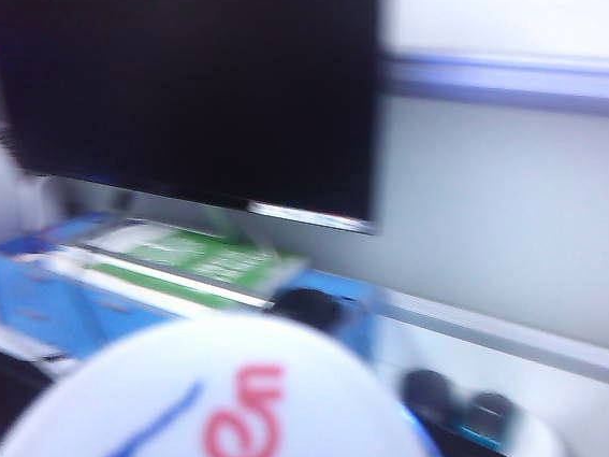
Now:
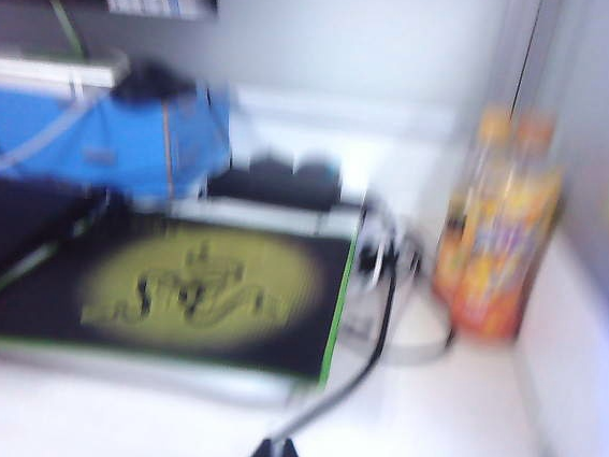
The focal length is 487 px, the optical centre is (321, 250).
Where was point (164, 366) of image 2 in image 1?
out of view
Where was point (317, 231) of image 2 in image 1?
out of view
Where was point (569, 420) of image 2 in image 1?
out of view
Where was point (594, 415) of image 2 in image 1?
out of view
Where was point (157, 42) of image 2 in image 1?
[311, 236]
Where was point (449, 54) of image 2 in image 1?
out of view
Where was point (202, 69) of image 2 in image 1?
[357, 268]
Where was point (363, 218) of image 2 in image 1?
out of view
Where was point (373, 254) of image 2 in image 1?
out of view
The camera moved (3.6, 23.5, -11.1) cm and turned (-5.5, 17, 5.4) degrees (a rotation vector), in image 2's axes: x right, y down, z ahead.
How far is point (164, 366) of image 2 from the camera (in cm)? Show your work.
Match in image 1: out of view, so can't triangulate
Depth: about 34.5 cm
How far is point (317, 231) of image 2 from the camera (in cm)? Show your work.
Match in image 1: out of view, so can't triangulate
Depth: about 54.4 cm
